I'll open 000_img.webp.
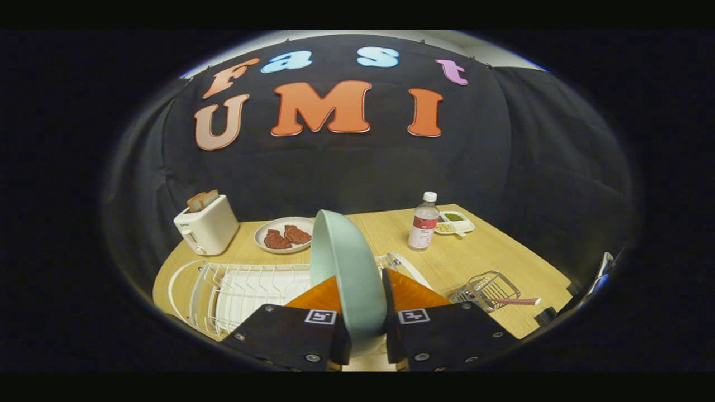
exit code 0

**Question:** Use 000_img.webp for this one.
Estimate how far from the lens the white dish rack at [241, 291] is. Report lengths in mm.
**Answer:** About 294 mm

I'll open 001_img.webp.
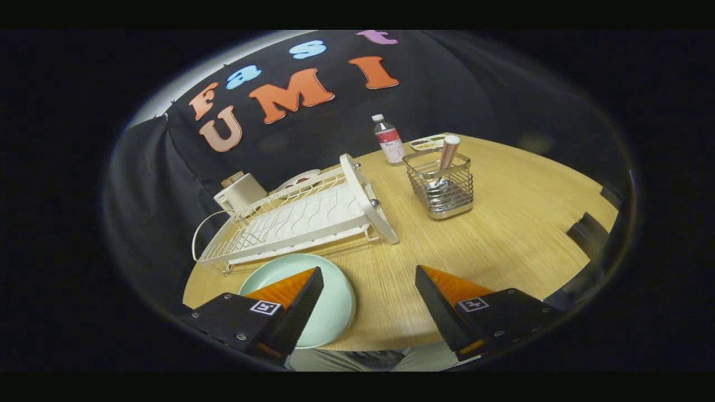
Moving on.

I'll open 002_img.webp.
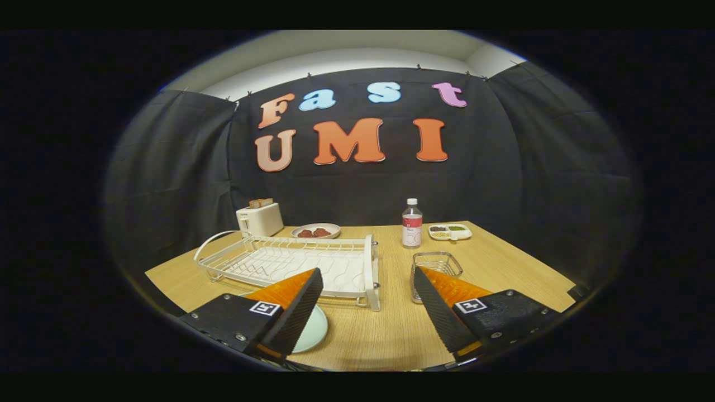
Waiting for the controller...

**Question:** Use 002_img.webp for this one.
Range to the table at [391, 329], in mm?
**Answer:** About 216 mm

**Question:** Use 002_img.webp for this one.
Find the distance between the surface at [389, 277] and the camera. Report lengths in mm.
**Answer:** About 384 mm

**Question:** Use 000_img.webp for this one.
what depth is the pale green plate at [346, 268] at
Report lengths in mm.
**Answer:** About 101 mm

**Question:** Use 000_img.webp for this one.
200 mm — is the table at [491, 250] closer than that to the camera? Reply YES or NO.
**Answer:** NO

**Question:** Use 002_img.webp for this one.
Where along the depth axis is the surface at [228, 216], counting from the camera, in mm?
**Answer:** About 955 mm

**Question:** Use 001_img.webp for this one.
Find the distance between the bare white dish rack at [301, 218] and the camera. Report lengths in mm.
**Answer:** About 433 mm

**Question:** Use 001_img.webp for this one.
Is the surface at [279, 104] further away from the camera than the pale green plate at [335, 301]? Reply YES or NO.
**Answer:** YES

